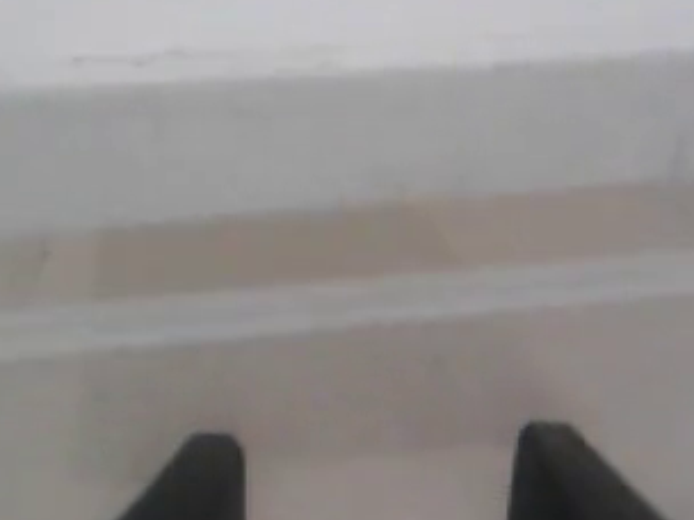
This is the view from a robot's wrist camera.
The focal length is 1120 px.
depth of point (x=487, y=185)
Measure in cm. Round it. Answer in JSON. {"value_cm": 15}
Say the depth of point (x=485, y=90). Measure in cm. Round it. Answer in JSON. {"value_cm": 14}
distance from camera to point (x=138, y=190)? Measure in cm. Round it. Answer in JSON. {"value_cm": 14}
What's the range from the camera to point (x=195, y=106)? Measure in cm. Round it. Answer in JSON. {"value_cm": 13}
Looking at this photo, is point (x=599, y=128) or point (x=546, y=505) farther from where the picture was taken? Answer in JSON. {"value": "point (x=599, y=128)"}
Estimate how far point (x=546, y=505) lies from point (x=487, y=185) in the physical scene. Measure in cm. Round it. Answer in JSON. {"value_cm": 6}
